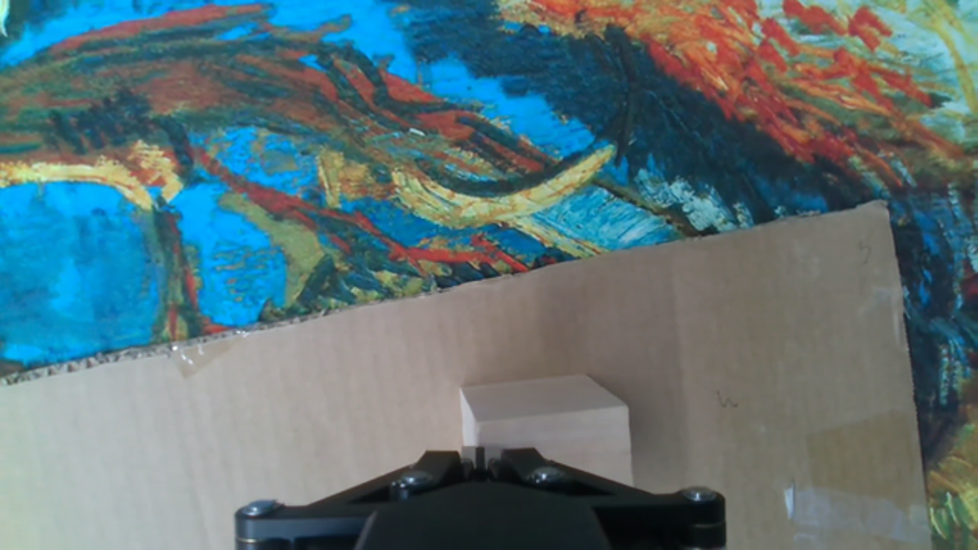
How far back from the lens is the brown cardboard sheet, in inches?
around 13.2 inches

